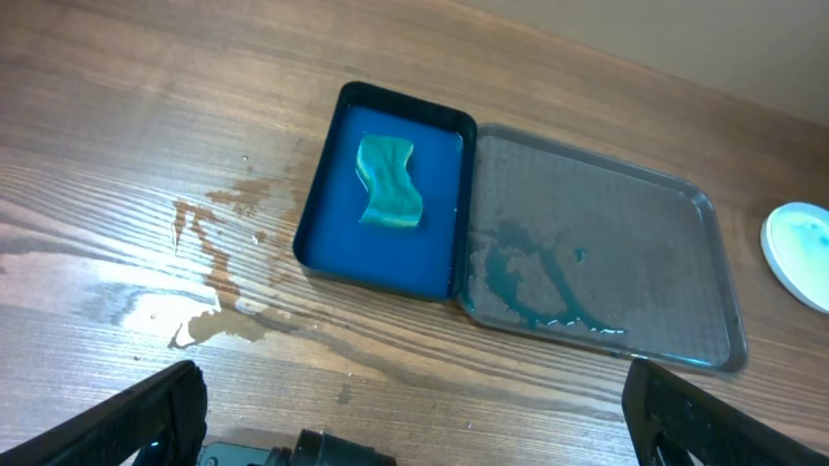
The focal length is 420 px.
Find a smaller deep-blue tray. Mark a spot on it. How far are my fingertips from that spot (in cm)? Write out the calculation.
Where the fingertips would meet: pixel (410, 382), depth ≈ 9.5 cm
Smaller deep-blue tray: pixel (407, 260), depth ≈ 49.0 cm
Ahead = object depth − fingertip depth = 49.0 − 9.5 = 39.5 cm
Right of the fingertips ≈ -0.8 cm
Down from the fingertips ≈ -0.3 cm
Distance = √(ahead² + right² + down²) = √(39.5² + (-0.8)² + (-0.3)²) = 39.5 cm
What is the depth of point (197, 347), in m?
0.402
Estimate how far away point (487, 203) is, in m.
0.558
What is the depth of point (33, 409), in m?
0.352
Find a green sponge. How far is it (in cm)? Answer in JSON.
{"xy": [395, 201], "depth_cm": 48.9}
